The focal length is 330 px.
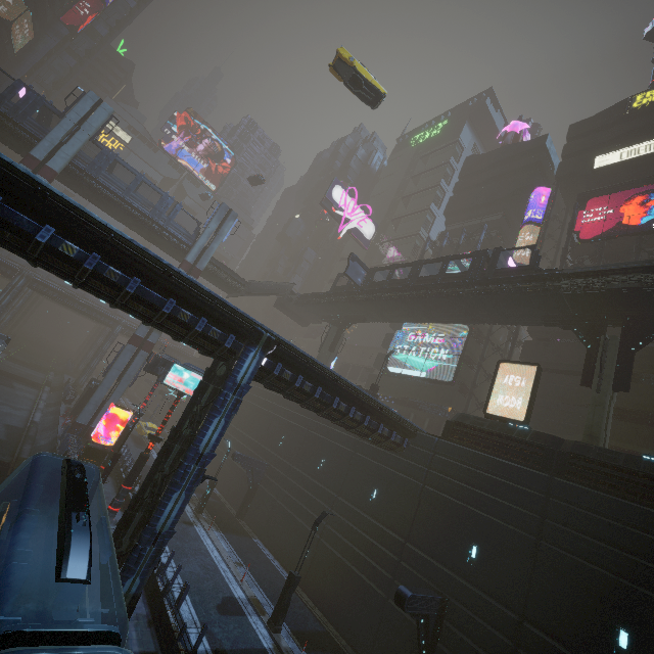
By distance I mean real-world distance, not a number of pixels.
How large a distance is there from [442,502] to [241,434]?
23494 millimetres

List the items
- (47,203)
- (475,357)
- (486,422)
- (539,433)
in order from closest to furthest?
(47,203) → (539,433) → (486,422) → (475,357)

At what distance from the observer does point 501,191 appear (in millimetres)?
42875

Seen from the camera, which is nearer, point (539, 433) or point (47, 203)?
point (47, 203)

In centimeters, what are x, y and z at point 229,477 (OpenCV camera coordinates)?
(-992, 1533, 3325)

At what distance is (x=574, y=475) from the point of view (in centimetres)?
1526

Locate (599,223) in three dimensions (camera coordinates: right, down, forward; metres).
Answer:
(24.72, -9.42, 29.69)

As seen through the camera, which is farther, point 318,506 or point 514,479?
point 318,506

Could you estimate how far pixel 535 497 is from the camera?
15.3 meters

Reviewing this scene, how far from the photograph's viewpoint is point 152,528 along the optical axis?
11.9 meters

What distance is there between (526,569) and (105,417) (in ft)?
110

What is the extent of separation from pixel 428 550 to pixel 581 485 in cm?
816

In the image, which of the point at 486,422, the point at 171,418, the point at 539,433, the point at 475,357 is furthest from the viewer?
the point at 171,418

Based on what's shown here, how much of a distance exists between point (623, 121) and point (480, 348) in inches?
1179

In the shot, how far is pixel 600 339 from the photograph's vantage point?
2006cm

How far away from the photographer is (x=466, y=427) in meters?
19.8

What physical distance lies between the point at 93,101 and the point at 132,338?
21.5m

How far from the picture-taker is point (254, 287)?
41.2m

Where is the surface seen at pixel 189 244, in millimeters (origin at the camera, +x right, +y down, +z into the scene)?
(-14869, -8899, 35375)

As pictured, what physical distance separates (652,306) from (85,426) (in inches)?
1691

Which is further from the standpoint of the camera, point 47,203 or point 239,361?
point 239,361

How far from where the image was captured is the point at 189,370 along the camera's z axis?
20328 mm

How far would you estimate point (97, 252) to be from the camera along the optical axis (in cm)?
1087
